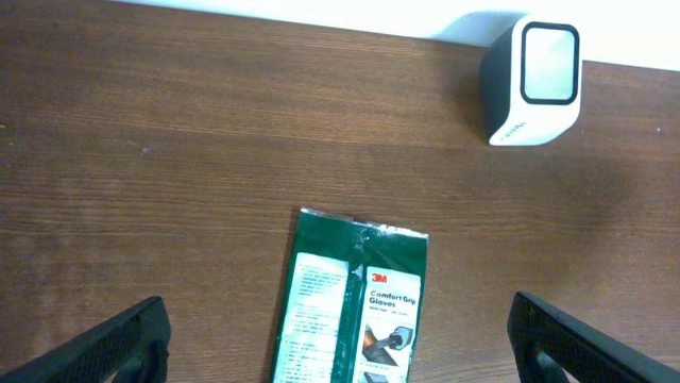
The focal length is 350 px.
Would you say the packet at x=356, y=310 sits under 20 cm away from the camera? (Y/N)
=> N
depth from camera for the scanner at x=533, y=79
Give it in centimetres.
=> 37 cm
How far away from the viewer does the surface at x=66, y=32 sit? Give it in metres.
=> 0.35 m
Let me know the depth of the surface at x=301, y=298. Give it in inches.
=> 13 in
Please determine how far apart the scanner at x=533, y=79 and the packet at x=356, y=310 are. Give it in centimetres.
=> 30 cm
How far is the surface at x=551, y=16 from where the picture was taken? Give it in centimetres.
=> 37 cm
